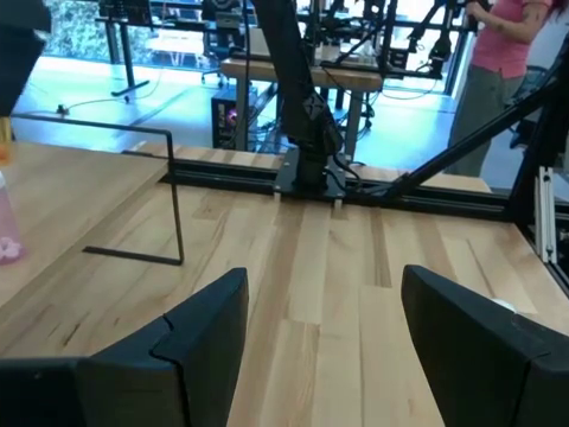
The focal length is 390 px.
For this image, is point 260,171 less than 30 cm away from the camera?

no

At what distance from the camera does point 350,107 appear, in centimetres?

198.0 cm, roughly.

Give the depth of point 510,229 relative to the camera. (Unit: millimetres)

Around 643 mm.

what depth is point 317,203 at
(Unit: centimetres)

Estimated at 67.8 cm.

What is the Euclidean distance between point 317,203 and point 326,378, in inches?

Looks like 14.0 in.

